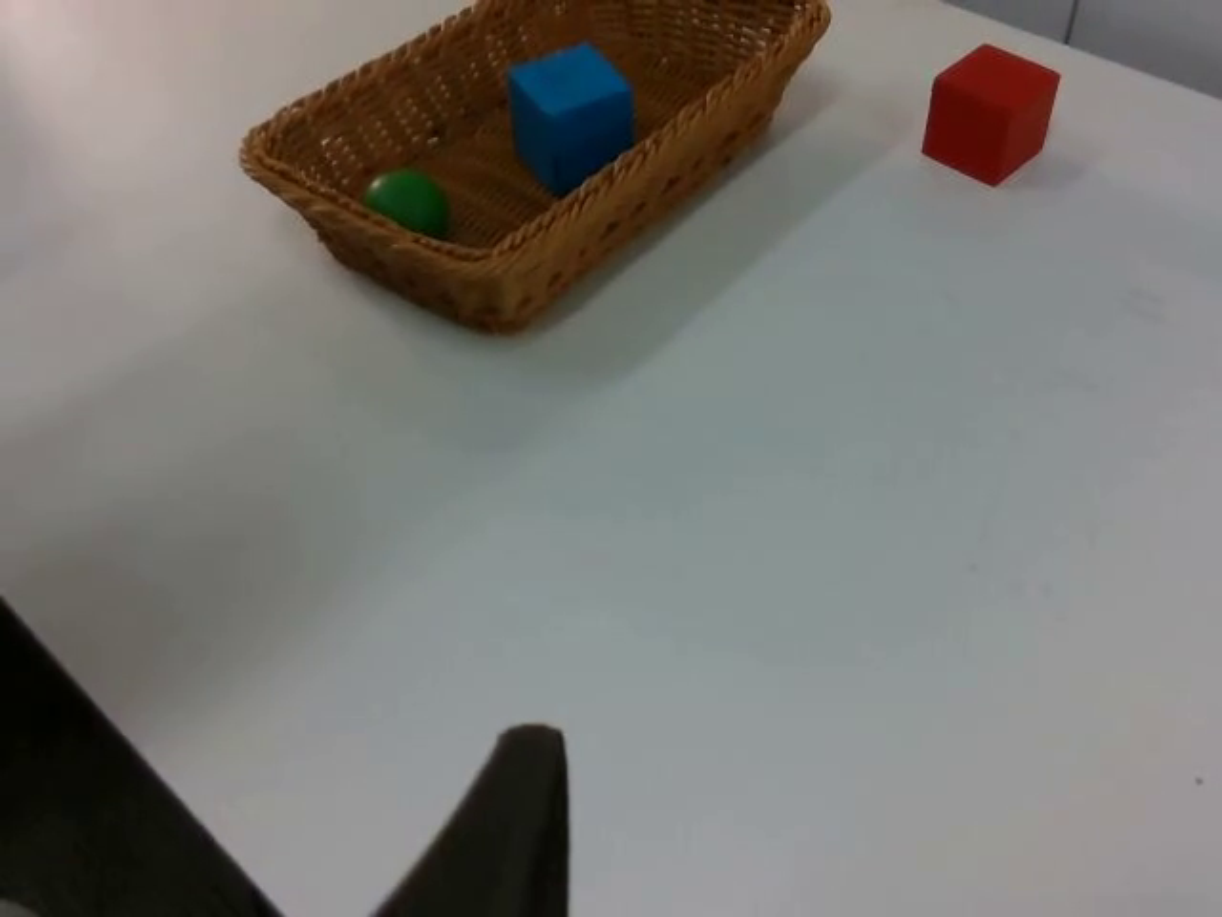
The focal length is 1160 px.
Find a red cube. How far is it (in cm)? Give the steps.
Position in the image: (988, 111)
Opposite edges: (932, 91), (1045, 137)
Size in pixels = sqrt((1045 - 932)^2 + (137 - 91)^2) = 122 px
Real size ≈ 7.1 cm
Distance from the camera = focal length * real size / size in pixels = 1160 * 7.1 / 122 = 67.5 cm
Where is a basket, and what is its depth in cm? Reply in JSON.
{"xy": [497, 297], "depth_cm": 55.4}
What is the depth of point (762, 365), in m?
0.563
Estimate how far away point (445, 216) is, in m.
0.614
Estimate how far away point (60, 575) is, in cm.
49.5
